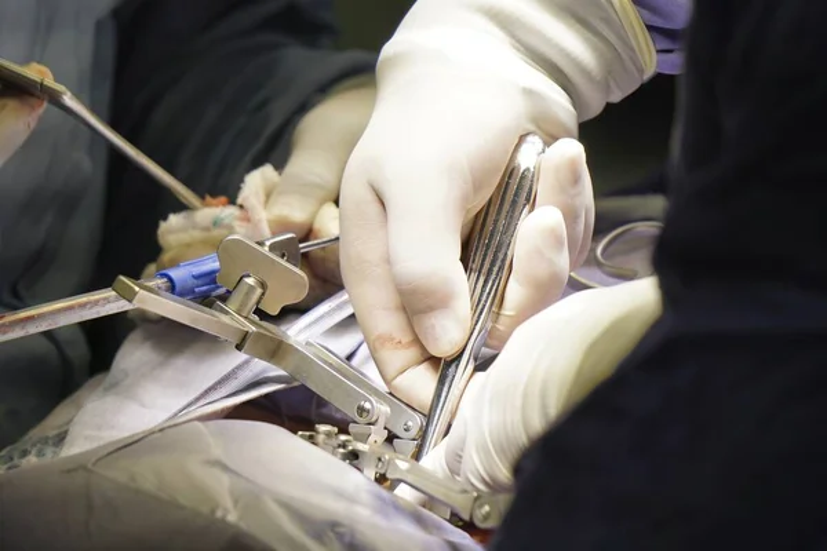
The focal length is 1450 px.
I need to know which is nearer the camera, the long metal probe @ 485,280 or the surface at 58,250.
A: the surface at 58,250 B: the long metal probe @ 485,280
B
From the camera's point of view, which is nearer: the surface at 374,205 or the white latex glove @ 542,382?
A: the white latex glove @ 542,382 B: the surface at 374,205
A
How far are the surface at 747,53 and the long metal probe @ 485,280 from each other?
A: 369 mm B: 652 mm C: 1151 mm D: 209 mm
D
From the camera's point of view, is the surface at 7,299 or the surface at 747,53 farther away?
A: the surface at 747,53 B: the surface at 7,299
B
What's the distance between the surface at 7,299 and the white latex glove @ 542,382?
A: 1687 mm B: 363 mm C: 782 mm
B
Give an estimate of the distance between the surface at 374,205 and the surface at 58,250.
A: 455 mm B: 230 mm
B
